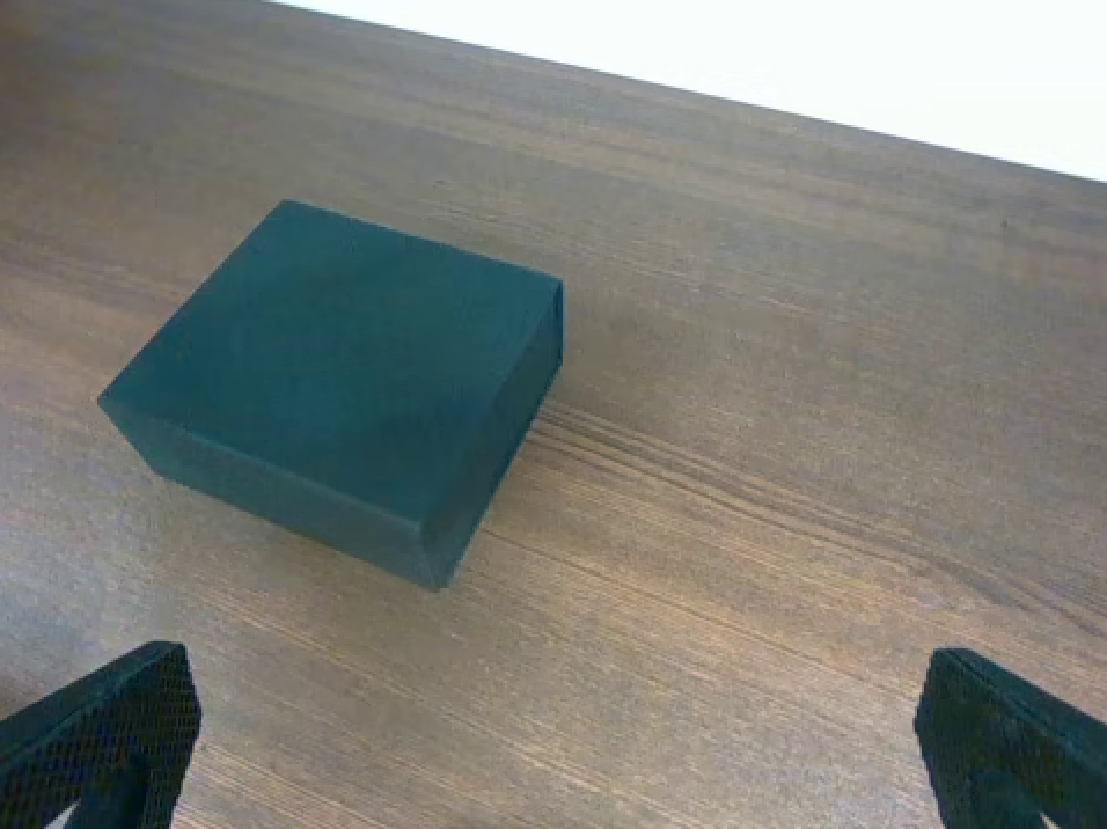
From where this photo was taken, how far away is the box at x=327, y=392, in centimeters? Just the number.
41.0

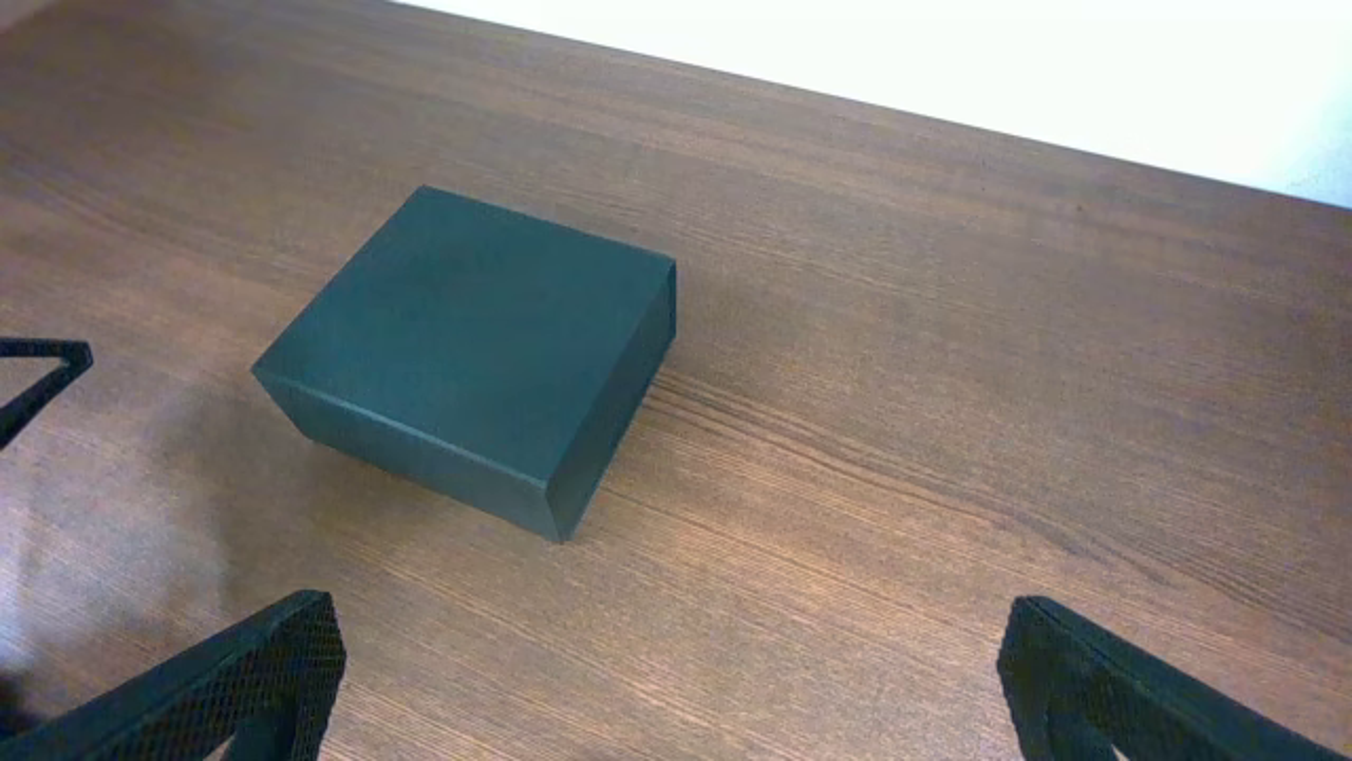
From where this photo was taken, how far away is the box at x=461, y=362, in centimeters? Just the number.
40.9

